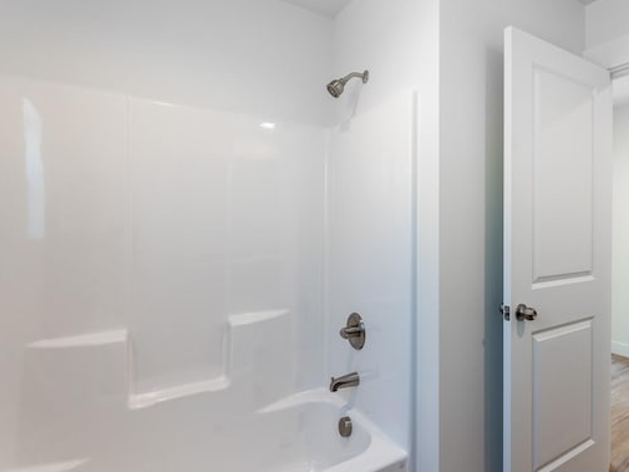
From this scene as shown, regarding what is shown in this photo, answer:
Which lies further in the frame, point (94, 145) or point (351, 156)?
point (351, 156)

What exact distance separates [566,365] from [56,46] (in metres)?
2.35

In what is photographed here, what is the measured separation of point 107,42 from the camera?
56.3 inches

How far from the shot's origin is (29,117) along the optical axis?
1.29 metres

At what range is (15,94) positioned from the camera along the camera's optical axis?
1.26 meters

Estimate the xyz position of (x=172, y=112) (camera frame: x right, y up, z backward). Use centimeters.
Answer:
(-59, 52, -152)

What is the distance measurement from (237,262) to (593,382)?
1.67 meters

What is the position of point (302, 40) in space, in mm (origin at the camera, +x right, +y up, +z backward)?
(-64, 1005, -1854)

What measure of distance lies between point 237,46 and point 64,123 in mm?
811

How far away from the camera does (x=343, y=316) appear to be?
1838 millimetres

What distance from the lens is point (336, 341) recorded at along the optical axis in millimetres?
1892

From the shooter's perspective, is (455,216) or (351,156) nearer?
(455,216)

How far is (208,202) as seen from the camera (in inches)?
63.7

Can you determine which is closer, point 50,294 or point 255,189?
point 50,294

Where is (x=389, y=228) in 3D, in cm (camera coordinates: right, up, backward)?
(30, 3, -150)

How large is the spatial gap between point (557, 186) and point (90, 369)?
1940 mm

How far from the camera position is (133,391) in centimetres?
150

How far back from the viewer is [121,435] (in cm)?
146

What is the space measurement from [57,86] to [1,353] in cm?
96

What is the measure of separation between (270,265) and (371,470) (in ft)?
3.00

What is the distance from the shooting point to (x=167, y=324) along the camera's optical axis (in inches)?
61.2
